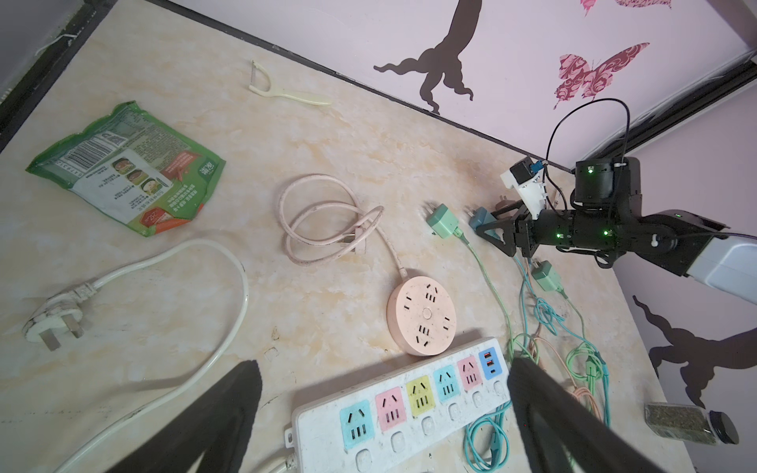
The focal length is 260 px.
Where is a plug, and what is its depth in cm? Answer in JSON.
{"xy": [442, 220], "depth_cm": 46.4}
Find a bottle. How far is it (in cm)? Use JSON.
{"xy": [674, 421], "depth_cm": 49.0}
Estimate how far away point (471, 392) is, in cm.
35.2
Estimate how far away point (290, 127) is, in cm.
43.7
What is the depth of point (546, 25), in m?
0.521
